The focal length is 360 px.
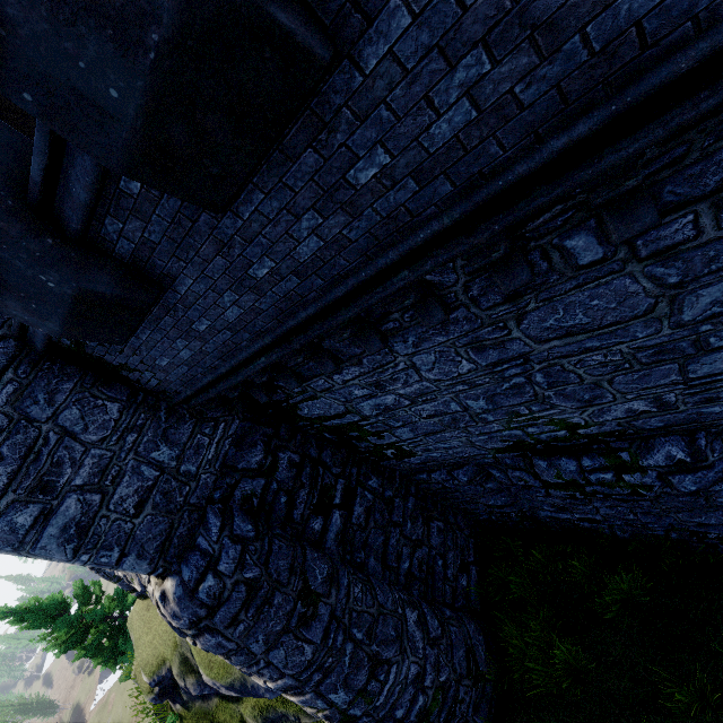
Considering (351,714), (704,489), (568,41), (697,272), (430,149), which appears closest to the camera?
(568,41)

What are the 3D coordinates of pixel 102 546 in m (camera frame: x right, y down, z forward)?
(-4.23, 3.01, 5.89)

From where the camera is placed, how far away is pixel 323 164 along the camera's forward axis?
2.58 m

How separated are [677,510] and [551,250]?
262 inches

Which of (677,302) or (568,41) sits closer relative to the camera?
(568,41)

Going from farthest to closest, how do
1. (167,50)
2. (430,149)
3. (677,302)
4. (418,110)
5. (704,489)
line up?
(704,489), (677,302), (430,149), (418,110), (167,50)

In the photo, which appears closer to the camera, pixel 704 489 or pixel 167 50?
pixel 167 50

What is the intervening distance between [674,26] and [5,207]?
492 centimetres

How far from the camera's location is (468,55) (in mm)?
1958

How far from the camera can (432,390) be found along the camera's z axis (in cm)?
606

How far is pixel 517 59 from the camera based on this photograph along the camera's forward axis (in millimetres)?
1938

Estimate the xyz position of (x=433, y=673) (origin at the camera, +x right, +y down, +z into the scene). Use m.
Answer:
(1.52, 6.61, 7.65)

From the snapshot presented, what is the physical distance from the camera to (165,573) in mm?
6488

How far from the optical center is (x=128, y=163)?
224 centimetres

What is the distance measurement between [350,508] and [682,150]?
8.40 metres

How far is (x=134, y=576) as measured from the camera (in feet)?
25.3

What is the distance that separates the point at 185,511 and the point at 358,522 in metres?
3.87

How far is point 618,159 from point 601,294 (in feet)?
6.01

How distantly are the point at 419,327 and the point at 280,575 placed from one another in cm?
534

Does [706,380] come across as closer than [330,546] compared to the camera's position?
Yes

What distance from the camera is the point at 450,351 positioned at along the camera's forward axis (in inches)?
200

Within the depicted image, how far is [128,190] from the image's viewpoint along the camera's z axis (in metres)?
3.01

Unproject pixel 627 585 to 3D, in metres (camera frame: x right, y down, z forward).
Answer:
(5.69, 4.80, 7.73)
